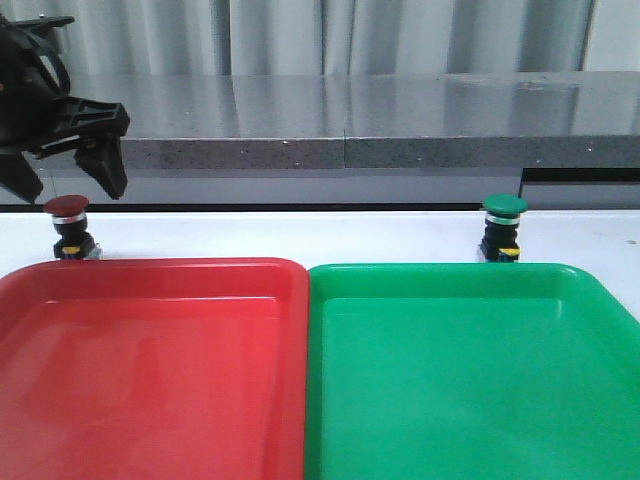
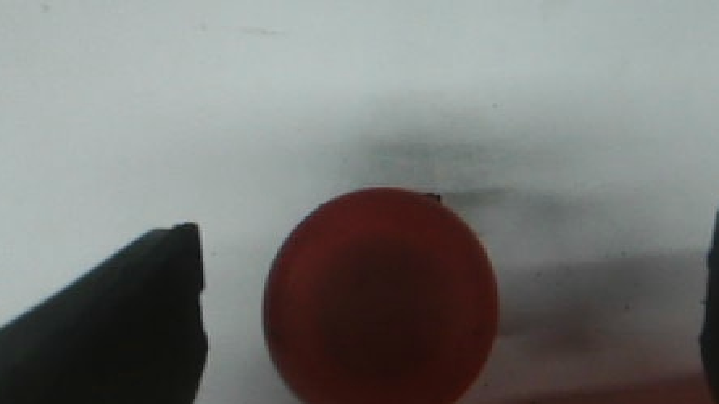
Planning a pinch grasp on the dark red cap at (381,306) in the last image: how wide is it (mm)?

39

